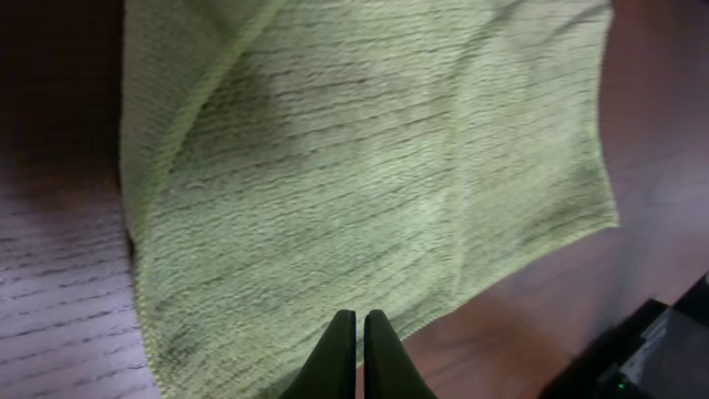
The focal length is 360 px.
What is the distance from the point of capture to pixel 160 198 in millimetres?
114

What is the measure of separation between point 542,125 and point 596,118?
63 millimetres

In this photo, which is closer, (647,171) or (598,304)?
(647,171)

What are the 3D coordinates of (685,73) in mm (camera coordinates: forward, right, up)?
(334, 307, 119)

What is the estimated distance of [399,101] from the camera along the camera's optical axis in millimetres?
156

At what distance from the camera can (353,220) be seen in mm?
159

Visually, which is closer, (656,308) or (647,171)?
(647,171)

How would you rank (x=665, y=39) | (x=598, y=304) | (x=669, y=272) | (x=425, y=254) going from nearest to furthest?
1. (x=425, y=254)
2. (x=665, y=39)
3. (x=598, y=304)
4. (x=669, y=272)

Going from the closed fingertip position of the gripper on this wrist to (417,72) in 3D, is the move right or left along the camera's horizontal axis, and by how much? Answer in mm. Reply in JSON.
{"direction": "right", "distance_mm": 27}

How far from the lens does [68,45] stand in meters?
0.096

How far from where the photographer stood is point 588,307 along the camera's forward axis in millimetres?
371

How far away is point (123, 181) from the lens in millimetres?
105

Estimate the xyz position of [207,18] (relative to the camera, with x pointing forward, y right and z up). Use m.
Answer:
(0.106, -0.044, 0.054)

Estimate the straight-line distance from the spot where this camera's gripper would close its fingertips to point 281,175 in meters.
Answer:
0.065

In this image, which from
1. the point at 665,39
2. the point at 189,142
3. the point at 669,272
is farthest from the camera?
the point at 669,272

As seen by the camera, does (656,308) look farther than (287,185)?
Yes

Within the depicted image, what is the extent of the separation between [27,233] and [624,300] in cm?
54.2

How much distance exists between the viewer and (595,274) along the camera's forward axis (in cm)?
35.6

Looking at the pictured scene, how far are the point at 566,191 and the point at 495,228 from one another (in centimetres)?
7.2

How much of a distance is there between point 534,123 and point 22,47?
0.229 m

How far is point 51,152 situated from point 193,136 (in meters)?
0.037

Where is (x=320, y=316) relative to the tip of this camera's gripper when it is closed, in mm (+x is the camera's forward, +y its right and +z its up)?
(69, -16, -19)

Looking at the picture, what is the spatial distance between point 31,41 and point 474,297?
0.817 feet

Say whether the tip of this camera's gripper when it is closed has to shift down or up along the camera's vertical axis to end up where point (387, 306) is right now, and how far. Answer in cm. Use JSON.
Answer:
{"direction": "down", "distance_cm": 2.1}

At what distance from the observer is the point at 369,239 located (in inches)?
6.58

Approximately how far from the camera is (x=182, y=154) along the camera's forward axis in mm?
114

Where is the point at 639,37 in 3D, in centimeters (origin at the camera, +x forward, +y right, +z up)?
(26.5, 21.0, 12.2)
